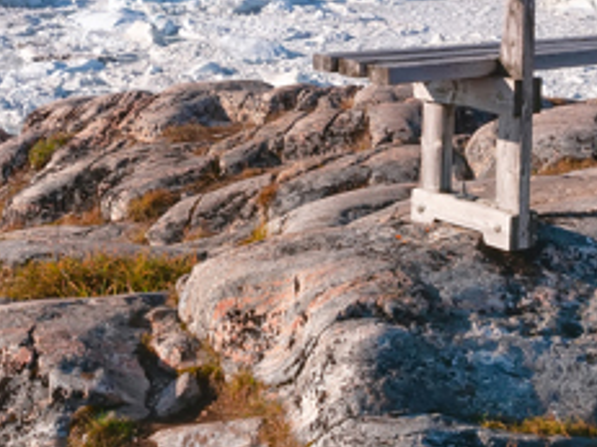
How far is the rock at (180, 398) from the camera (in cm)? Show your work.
Edges: (152, 408), (201, 389)
Physical size ≈ 21.2 cm
Size in pixels = √((201 - 152)² + (408 - 389)²) = 53 px
Focal length ≈ 1100 px
Distance from the camera = focal length · physical size / size in pixels = 1100 · 21.2 / 53 = 440.0 cm
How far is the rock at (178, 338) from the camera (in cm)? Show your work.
Edges: (149, 311), (191, 368)
Physical size ≈ 30.4 cm
Size in pixels = √((191 - 149)² + (368 - 311)²) = 71 px
Distance from the camera = focal length · physical size / size in pixels = 1100 · 30.4 / 71 = 471.0 cm
